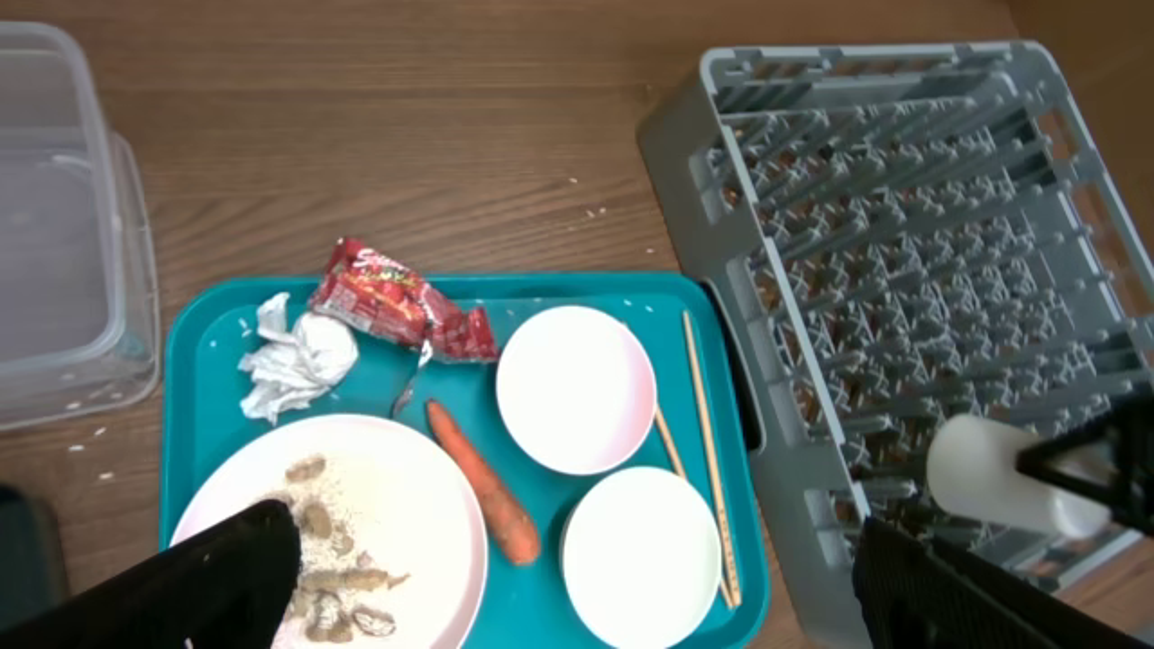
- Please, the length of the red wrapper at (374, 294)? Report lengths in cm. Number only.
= 12.7
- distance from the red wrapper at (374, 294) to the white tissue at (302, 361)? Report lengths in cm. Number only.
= 6.4
